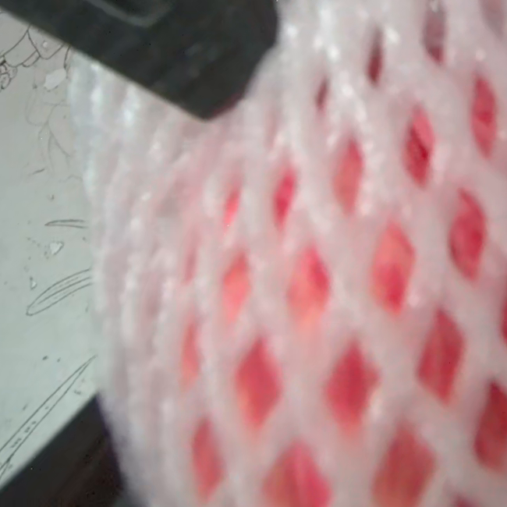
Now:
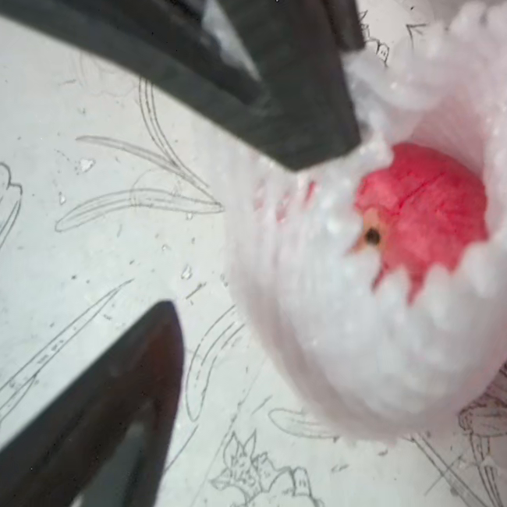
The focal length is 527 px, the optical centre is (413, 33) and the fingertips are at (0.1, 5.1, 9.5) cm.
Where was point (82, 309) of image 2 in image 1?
[53, 388]
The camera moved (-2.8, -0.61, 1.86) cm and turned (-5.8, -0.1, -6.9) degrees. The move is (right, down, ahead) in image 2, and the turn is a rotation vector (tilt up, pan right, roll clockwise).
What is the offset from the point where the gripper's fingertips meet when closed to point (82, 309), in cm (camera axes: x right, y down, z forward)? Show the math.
In image 1: (53, 388)
Lens distortion: small
With the camera's turn undone = (53, 388) rotated by (5.8, 0.1, 6.9) degrees = (40, 273)
Parallax in x = 40 - 82 = -42 px
Pixels from centre = 40 - 413 = -373 px
Depth = (focal length * move right - pixels from centre * move ahead) / parallax = (527 * (-2.8) - (-373) * 1.86) / (-42) = (-1475.6 - (-693.78)) / (-42) = -781.82 / (-42) = 18.6 cm
Right of the camera ~ -11.7 cm
Down from the camera ~ 9.1 cm
Offset = (right, down, depth) - fingertips = (-11.7, 9.1, 18.6) - (0.1, 5.1, 9.5) = (-11.8, 4.0, 9.1) cm
Is that point where the fingertips would close? no
